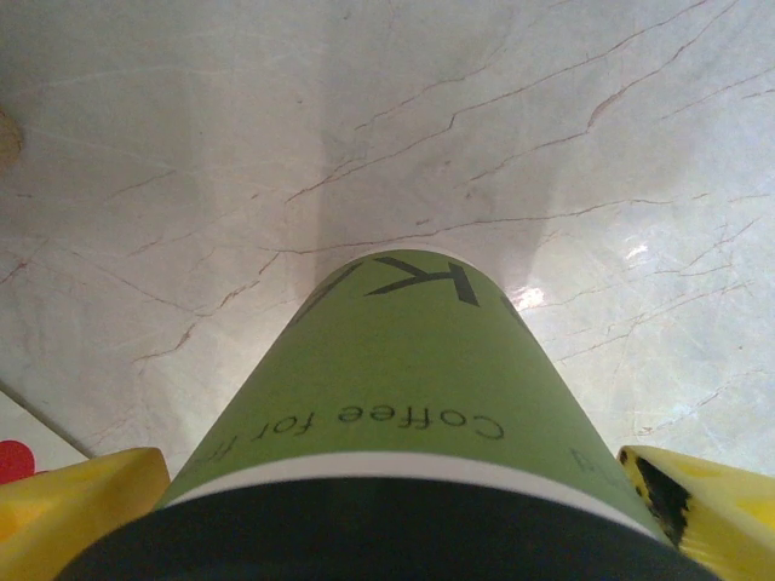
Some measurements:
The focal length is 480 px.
**Question:** The takeout coffee at <400, 400>: lateral and vertical shift needed to align the TCP?
**Answer:** 0.001 m to the right and 0.031 m up

**Question:** Tell me the sideways distance I'd have to cover to line up with the lid at <363, 540>.
**Answer:** 0.003 m to the left

